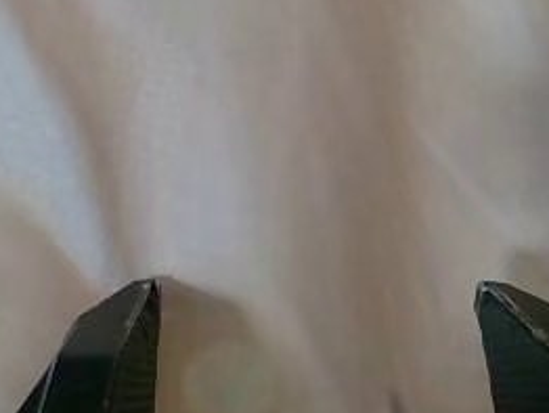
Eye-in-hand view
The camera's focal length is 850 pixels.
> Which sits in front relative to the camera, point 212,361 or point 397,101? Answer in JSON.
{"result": "point 212,361"}
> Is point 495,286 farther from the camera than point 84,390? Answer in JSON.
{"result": true}
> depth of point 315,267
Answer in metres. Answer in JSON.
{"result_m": 0.127}
